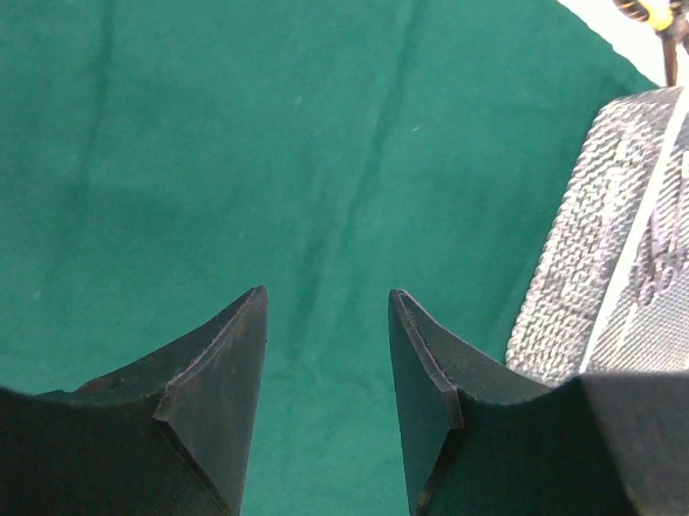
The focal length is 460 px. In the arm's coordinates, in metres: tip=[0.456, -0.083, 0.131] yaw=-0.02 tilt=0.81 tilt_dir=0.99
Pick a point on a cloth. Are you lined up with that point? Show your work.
Cloth: at (333, 130)
Where the gripper would land if it went straight down: (235, 239)
Error right in the image ≈ 0.055 m
Error up in the image ≈ 0.055 m
Image right, in the arm's axes = (cos(yaw), sin(yaw)) = (cos(-0.02), sin(-0.02)) = (1.000, -0.020)
Image up, in the arm's axes = (-sin(yaw), cos(yaw)) = (0.020, 1.000)
Move = error right · image right + error up · image up = 0.055 · (1.000, -0.020) + 0.055 · (0.020, 1.000) = (0.056, 0.054) m
New position = tip + move = (0.456, -0.083) + (0.056, 0.054) = (0.512, -0.029) m
Distance to move = √(0.056² + 0.054²) = 0.078 m
Lined up (within 0.02 m)? 0.078 ≥ 0.02, so no
